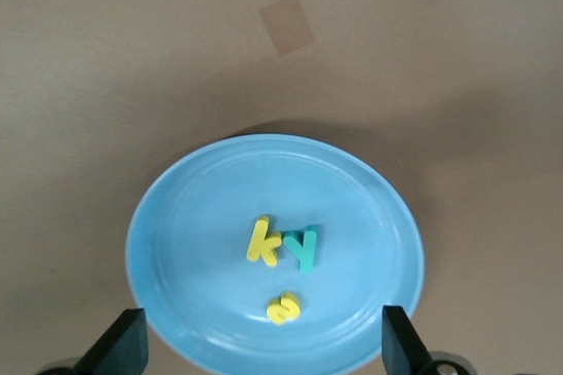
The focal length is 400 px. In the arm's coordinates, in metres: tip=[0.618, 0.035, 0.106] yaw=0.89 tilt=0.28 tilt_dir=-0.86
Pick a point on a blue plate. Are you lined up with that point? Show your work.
Blue plate: at (185, 211)
Spot straight below the gripper: (283, 199)
Error right in the image ≈ -0.065 m
Error up in the image ≈ -0.005 m
Image right, in the arm's axes = (cos(yaw), sin(yaw)) = (cos(0.89), sin(0.89)) = (0.629, 0.777)
Image up, in the arm's axes = (-sin(yaw), cos(yaw)) = (-0.777, 0.629)
Move = error right × image right + error up × image up = -0.065 × (0.629, 0.777) + (-0.005) × (-0.777, 0.629) = (-0.037, -0.054) m
New position = tip + move = (0.618, 0.035) + (-0.037, -0.054) = (0.581, -0.019) m
Length of the move = √((-0.037)² + (-0.054)²) = 0.065 m
Lined up (within 0.02 m)? 0.065 ≥ 0.02, so no
